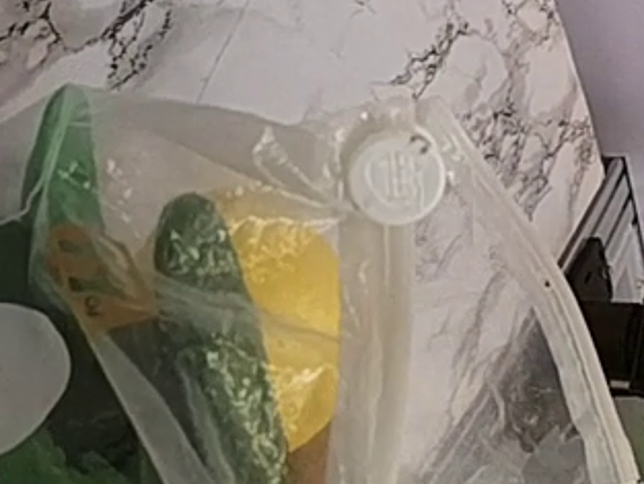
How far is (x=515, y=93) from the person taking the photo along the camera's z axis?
0.491m

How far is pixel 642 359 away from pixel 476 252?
150 mm

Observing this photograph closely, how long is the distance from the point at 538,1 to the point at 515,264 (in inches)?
8.73

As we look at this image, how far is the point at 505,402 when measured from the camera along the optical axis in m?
0.473

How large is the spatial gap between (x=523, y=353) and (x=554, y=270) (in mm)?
75

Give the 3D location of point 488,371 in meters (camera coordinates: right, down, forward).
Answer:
(0.113, 0.088, 0.457)

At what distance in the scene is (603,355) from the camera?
1.635 ft

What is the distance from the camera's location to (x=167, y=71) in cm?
27.9

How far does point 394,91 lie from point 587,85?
1.048ft

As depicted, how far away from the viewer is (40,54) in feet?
0.778

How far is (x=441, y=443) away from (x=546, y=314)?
149 millimetres

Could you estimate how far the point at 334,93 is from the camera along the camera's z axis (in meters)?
0.350

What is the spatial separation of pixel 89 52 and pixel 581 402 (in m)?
0.457

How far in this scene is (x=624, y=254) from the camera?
652 millimetres

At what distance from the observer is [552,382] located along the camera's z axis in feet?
1.695

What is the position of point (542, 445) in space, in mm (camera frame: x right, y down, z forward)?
(170, 158, 504)

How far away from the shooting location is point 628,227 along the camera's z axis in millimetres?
659

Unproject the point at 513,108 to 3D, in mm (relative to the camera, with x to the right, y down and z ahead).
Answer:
(140, -96, 487)
